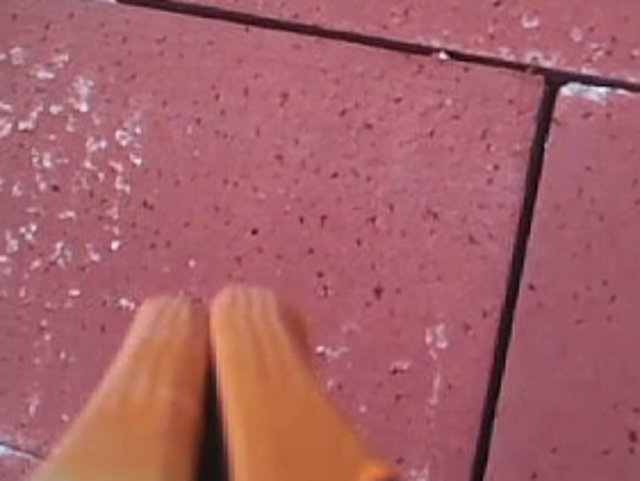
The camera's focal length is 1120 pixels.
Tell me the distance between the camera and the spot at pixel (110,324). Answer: 0.293 meters
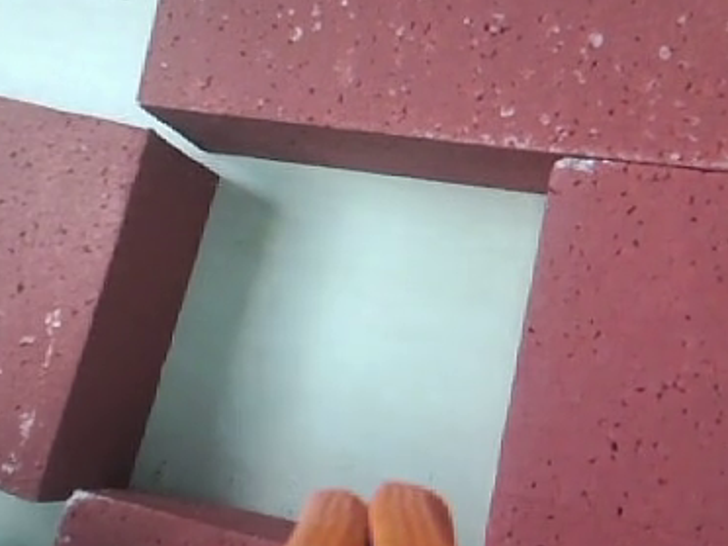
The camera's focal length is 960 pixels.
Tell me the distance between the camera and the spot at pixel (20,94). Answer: 0.377 meters
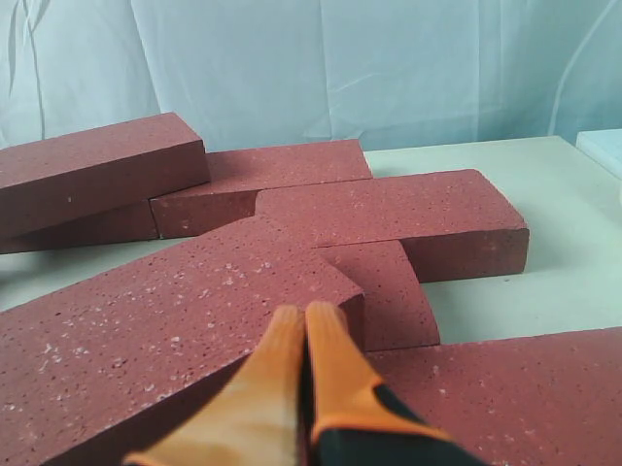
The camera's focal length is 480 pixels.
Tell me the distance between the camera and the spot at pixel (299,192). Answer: 0.497 meters
